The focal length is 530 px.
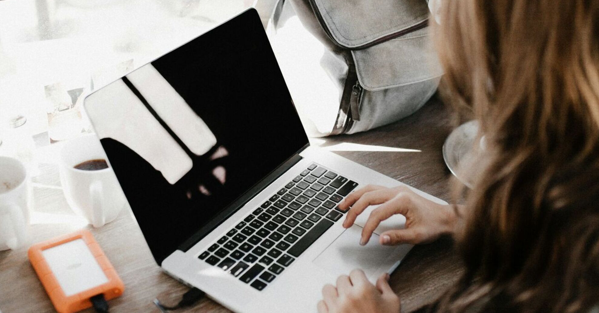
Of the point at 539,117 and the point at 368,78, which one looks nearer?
the point at 539,117

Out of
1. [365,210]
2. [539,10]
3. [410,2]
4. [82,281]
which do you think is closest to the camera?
[539,10]

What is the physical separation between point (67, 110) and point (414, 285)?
698 millimetres

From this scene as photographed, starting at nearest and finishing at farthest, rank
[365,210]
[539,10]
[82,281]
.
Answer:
[539,10], [82,281], [365,210]

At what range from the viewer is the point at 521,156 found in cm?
53

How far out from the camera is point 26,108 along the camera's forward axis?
96cm

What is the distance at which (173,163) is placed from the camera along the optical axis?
0.75 metres

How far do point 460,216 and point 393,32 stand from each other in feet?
1.28

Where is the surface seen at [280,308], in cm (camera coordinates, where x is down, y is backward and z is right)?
(19, -67, -2)

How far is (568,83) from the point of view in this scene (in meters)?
0.48

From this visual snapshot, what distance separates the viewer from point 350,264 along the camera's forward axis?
0.74m

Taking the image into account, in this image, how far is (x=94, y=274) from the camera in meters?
0.71

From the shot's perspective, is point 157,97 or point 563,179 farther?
point 157,97

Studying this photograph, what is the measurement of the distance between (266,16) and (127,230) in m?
0.51

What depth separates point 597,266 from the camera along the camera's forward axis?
0.48 metres

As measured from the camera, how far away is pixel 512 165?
53 centimetres

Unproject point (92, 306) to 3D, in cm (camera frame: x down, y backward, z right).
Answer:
(19, -69, -27)

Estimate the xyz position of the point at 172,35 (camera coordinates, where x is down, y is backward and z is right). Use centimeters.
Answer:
(-24, -106, -25)

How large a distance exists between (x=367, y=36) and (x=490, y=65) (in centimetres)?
41

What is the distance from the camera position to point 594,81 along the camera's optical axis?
472 mm

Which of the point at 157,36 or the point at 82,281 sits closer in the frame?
the point at 82,281

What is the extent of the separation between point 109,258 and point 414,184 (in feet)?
1.64

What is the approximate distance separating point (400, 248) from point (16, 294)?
0.52 metres
